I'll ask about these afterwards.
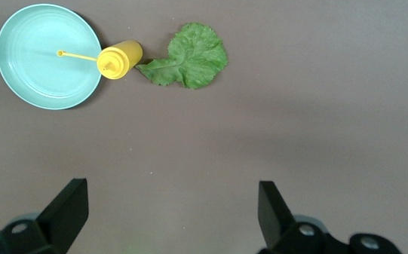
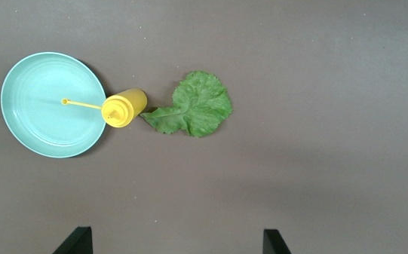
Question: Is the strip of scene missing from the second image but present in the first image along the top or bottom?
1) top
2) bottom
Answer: 2)

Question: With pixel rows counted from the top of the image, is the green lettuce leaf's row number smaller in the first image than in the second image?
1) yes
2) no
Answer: 1)

